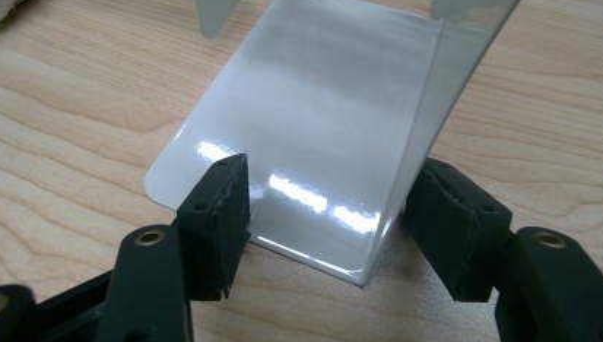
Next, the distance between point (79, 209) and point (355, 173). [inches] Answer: 3.9 in.
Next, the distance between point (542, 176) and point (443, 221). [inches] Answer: 2.7 in.
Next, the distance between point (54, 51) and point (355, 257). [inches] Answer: 6.6 in.
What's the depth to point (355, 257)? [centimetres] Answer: 10.1 cm.
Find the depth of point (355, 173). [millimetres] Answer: 116 mm.
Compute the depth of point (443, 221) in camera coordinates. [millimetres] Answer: 76 mm.
